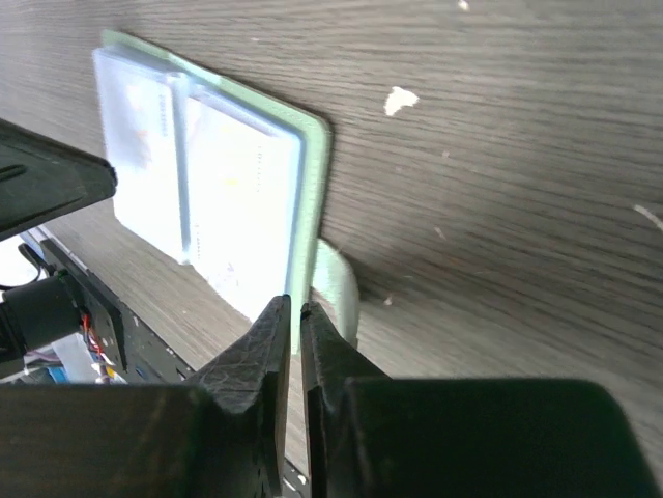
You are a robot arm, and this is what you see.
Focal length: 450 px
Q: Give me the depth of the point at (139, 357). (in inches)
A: 14.9 inches.
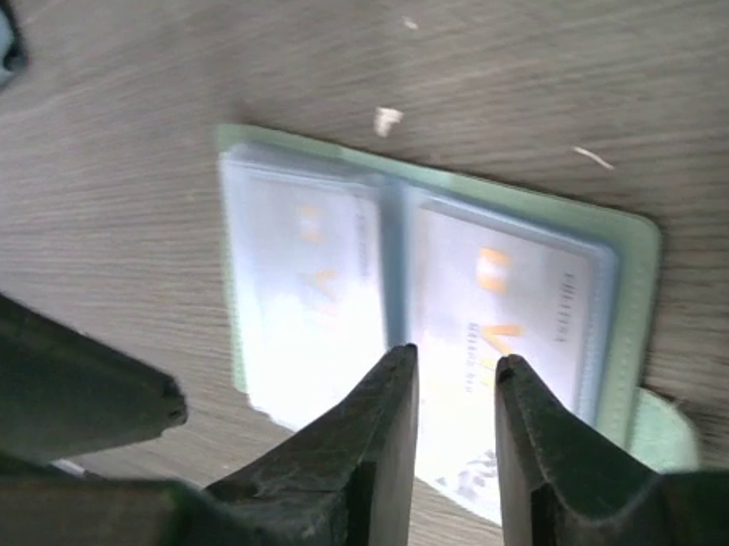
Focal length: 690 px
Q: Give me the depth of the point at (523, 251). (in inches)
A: 6.3 inches.
